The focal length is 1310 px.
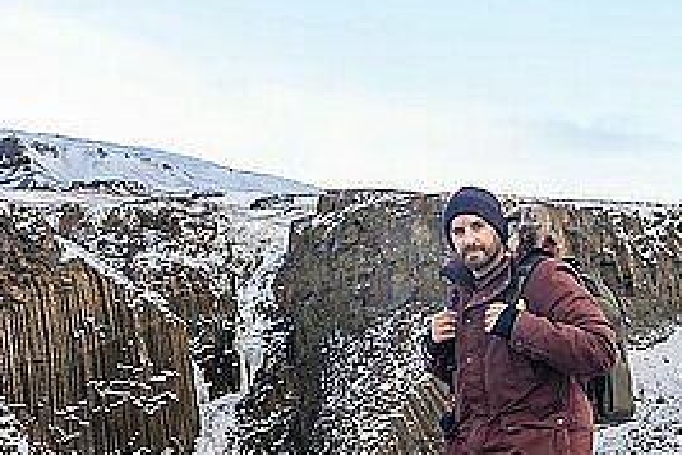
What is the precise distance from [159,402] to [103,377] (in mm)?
1228

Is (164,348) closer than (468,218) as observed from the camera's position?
No

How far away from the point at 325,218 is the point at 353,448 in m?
5.77

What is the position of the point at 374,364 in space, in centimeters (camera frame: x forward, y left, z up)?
(2482, -63, -260)

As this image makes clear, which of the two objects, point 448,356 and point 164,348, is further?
point 164,348

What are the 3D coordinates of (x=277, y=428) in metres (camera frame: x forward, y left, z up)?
(25.88, 1.27, -3.99)

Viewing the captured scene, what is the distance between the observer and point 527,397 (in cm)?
604

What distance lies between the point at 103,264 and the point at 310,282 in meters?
4.22

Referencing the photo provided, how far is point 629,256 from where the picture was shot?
86.9 ft

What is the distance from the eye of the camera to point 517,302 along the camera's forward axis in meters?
6.12

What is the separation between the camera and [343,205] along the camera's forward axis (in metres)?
28.7

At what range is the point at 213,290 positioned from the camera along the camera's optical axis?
27495mm

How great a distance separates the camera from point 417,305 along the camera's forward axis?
998 inches

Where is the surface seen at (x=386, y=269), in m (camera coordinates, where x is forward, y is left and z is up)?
(25.76, -0.90, -0.83)

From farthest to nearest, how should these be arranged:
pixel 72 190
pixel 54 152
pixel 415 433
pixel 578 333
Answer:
pixel 54 152, pixel 72 190, pixel 415 433, pixel 578 333

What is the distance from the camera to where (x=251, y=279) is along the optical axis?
91.6 feet

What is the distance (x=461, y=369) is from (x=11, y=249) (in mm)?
20012

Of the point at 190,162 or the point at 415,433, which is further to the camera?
the point at 190,162

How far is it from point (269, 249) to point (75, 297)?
15.7ft

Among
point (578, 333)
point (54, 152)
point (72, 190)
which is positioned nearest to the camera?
point (578, 333)

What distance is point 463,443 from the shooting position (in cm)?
633

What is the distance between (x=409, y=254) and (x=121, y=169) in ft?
112

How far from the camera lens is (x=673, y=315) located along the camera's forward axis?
2647 centimetres
